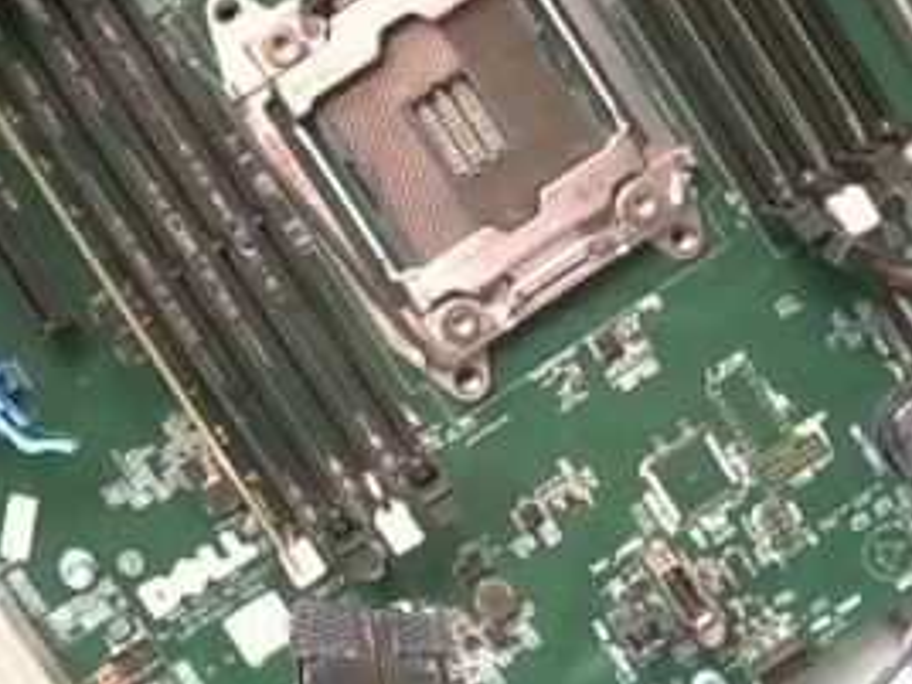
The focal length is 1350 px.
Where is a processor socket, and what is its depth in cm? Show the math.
Location: (440, 100)
Edges: (309, 219), (607, 28)
Size in the image = √((607 - 309)² + (219 - 28)²) = 354 px
Real size ≈ 7.6 cm
Distance = focal length × real size / size in the image = 1350 × 7.6 / 354 = 29.0 cm
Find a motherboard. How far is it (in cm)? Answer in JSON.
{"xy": [243, 117], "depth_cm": 28.5}
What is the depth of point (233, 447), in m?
0.276
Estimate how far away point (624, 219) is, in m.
0.285
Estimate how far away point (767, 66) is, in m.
0.290
